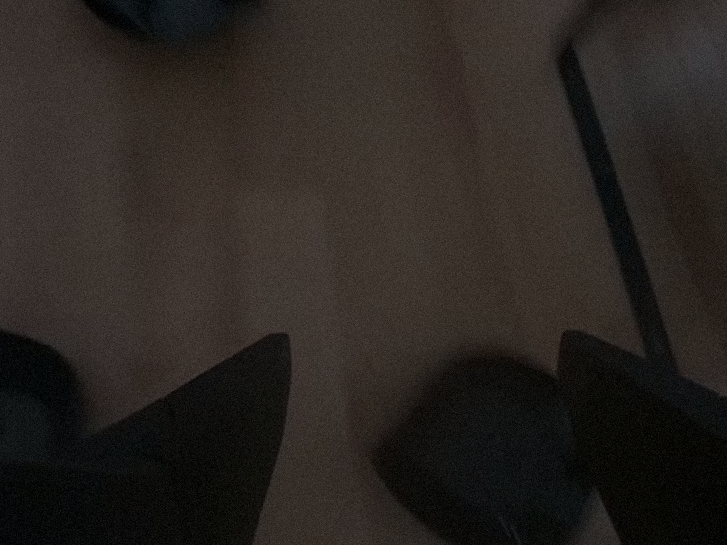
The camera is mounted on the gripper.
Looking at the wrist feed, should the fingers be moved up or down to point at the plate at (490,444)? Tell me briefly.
Should be down.

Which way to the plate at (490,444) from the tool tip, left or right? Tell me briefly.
Right!

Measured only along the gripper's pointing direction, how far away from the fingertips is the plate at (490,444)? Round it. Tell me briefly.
Still 3 in.

